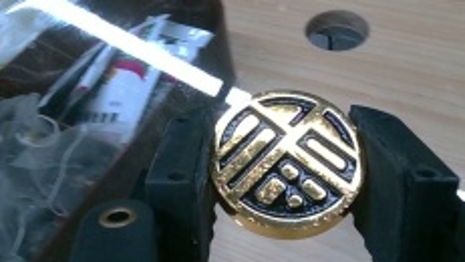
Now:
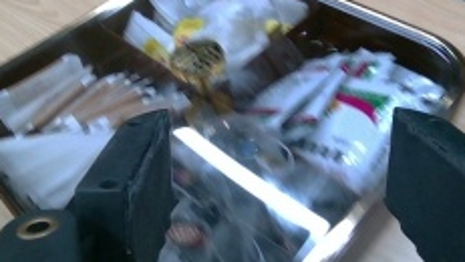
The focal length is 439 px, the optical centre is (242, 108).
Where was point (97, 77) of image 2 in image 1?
out of view
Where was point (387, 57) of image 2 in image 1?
[163, 17]
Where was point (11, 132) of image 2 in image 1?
out of view
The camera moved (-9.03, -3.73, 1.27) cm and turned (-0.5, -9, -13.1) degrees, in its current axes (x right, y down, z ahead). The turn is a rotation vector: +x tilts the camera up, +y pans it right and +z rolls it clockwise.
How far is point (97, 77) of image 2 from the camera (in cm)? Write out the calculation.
Match in image 1: out of view, so can't triangulate
Depth ≈ 33.3 cm
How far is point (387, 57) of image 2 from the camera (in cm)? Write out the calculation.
Match in image 1: (163, 17)
Lens distortion: small
Without the rotation = (163, 17) rotated by (0.5, 9, 13.1) degrees = (255, 7)
Parallax in x = 255 - 387 = -132 px
Pixels from centre = 255 - 242 = 13 px
Depth = (focal length × move right - pixels from centre × move ahead) / parallax = (439 × (-9.03) - 13 × 1.27) / (-132) = (-3964.17 - 16.51) / (-132) = -3980.68 / (-132) = 30.2 cm
